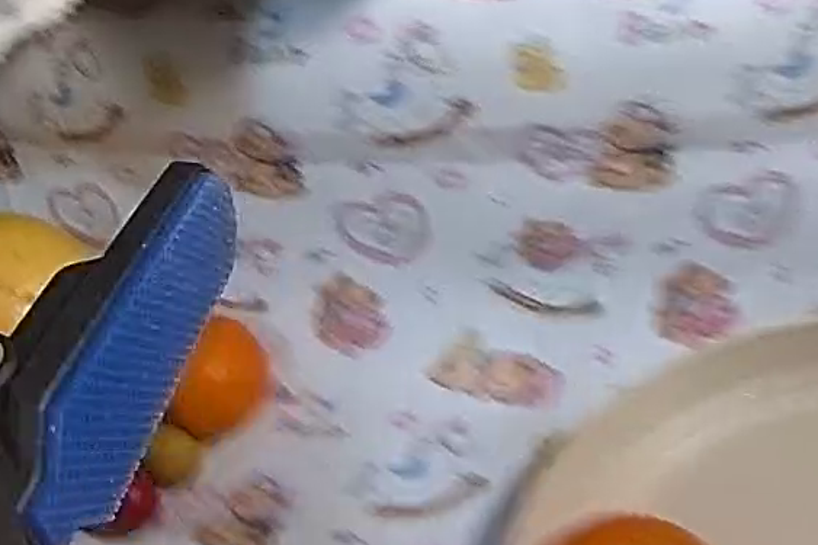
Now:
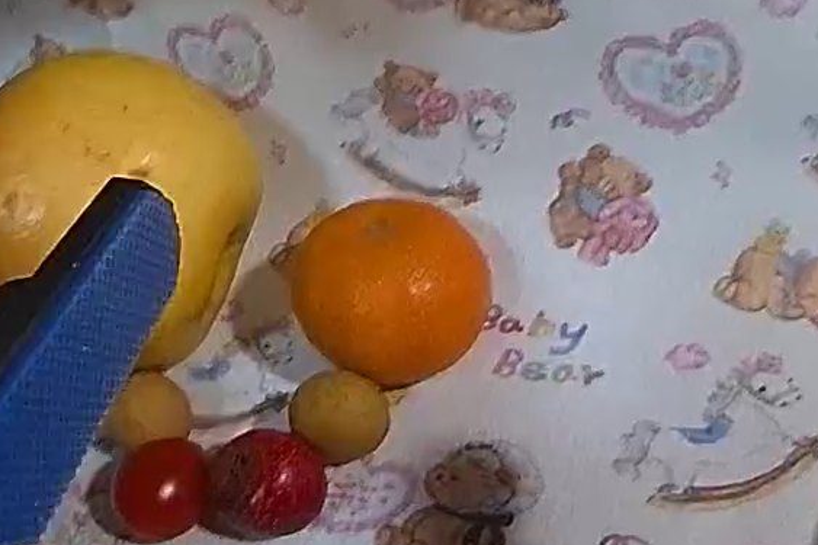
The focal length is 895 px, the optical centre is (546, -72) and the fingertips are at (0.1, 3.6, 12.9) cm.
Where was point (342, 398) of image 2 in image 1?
[167, 443]
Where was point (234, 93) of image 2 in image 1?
[95, 236]
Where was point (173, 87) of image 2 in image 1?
[53, 236]
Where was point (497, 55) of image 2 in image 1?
[264, 214]
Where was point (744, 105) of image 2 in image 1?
[436, 247]
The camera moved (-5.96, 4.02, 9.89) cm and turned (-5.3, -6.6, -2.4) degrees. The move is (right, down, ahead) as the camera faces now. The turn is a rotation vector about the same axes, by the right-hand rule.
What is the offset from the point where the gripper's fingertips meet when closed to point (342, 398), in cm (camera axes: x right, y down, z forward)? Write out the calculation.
Same point in image 1: (167, 443)
Lens distortion: too large to triangulate
Estimated depth ~ 17.6 cm
Right of the camera ~ -4.6 cm
Down from the camera ~ 10.5 cm
Offset = (right, down, depth) - fingertips = (-4.6, 10.5, 17.6) - (0.1, 3.6, 12.9) = (-4.7, 6.9, 4.7) cm
Is that point where the fingertips would close? no
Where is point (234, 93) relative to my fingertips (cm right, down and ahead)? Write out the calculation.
Same point in image 1: (95, 236)
Lens distortion: too large to triangulate
Estimated depth ~ 25.6 cm
Right of the camera ~ -9.5 cm
Down from the camera ~ 5.0 cm
Offset = (right, down, depth) - fingertips = (-9.5, 5.0, 25.6) - (0.1, 3.6, 12.9) = (-9.6, 1.4, 12.7) cm
Is that point where the fingertips would close? no
